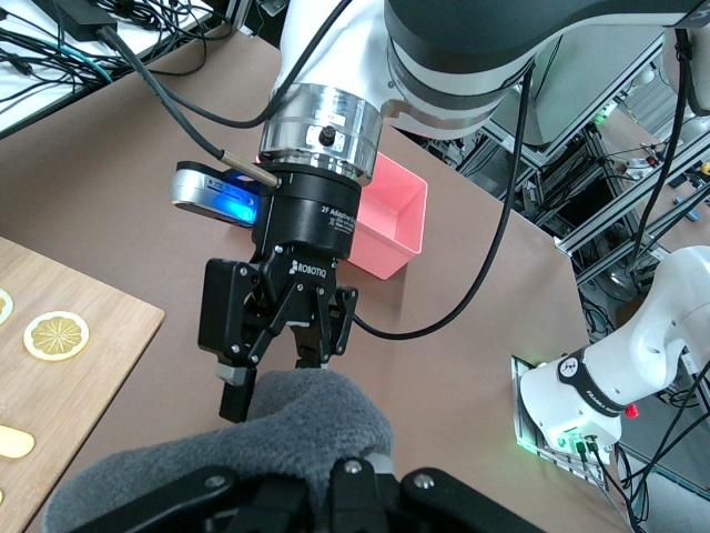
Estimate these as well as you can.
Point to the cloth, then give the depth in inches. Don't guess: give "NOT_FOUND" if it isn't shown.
(276, 433), 4.7 inches
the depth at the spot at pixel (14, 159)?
23.6 inches
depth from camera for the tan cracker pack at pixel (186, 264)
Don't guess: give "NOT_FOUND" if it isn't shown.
NOT_FOUND
